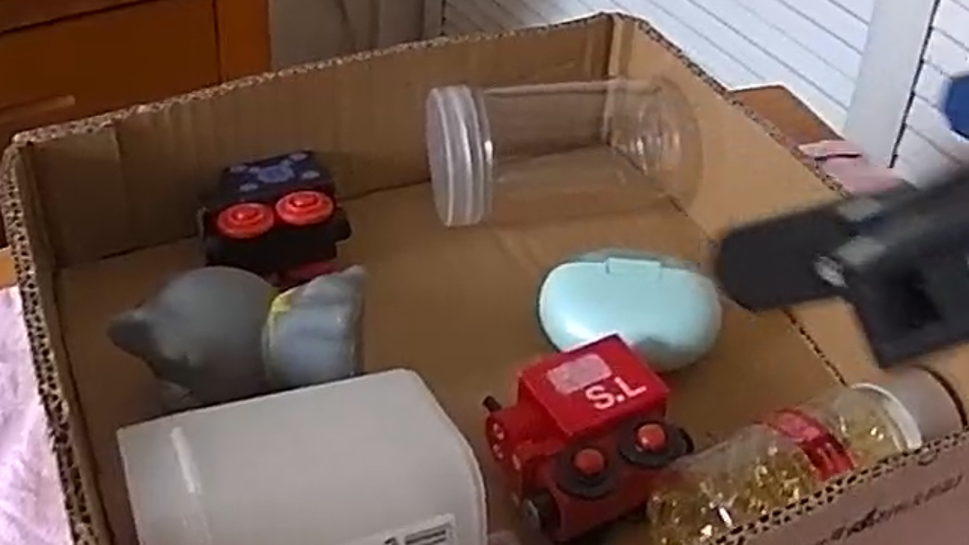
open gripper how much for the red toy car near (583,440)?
54 millimeters or so.
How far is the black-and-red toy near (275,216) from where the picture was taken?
About 379 millimeters from the camera.
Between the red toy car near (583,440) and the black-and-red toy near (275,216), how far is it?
~139 millimeters
